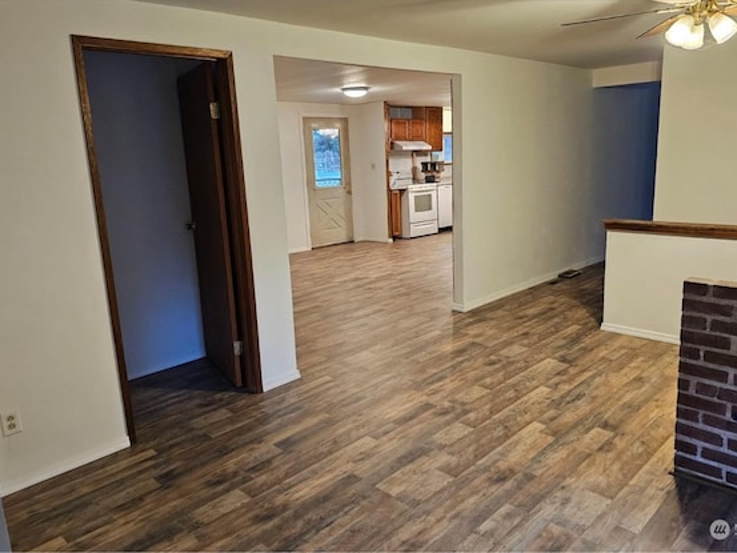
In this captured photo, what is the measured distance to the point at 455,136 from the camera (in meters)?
4.84

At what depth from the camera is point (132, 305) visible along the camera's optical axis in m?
3.84

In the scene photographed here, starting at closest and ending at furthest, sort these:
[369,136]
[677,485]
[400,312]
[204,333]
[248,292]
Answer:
[677,485] → [248,292] → [204,333] → [400,312] → [369,136]

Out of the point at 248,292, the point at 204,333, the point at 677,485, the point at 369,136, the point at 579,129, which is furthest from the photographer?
the point at 369,136

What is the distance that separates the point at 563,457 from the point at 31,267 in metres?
2.63

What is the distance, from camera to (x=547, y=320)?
185 inches

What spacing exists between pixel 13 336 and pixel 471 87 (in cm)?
383

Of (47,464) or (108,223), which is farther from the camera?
(108,223)

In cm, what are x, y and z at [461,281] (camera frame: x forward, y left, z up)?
(506, -86, -5)

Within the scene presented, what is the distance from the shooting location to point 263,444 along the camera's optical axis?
2906 mm

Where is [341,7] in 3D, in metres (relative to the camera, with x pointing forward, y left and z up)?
(3.02, 0.14, 1.46)

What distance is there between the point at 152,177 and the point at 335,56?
1477 millimetres

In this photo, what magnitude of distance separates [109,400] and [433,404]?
1755 millimetres

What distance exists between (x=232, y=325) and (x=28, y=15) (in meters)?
1.91

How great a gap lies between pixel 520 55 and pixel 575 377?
3.02 meters

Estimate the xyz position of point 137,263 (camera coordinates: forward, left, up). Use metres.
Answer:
(3.83, 1.57, 0.09)

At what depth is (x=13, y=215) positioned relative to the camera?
2.47 m

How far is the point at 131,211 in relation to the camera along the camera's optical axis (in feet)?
12.3

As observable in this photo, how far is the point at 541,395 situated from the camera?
331cm

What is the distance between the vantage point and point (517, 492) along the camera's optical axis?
7.87ft

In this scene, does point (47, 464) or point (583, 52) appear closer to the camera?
point (47, 464)

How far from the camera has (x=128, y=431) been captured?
9.69 ft

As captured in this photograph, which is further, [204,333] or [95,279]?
[204,333]
